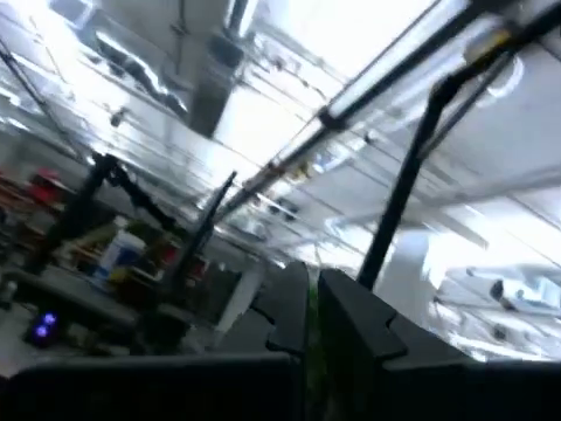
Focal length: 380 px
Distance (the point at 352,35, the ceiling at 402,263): 2.1 m
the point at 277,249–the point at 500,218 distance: 2.3 m
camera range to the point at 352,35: 2.1 m
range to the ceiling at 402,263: 3.5 m
